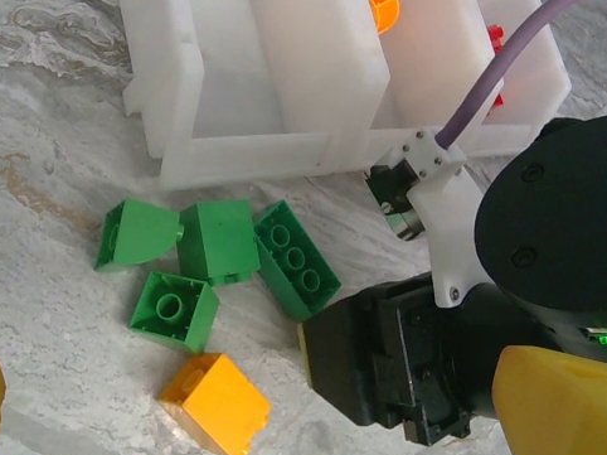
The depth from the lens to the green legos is 25.2 cm.
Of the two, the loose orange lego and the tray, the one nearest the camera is the loose orange lego.
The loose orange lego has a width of 4.8 cm.
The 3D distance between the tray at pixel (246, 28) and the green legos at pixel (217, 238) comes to 16.4 cm.
